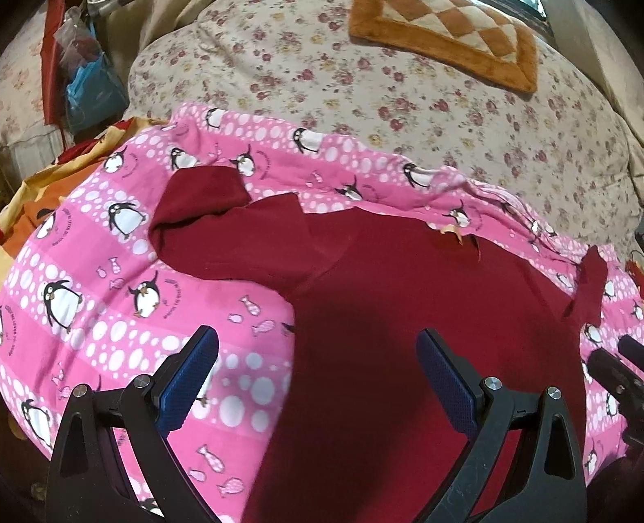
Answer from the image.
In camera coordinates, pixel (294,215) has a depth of 283 mm.
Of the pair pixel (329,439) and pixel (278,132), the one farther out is pixel (278,132).
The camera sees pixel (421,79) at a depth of 339 mm.
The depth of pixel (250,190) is 382 mm.
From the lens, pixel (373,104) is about 374 mm away.
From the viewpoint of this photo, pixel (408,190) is 377 mm away.
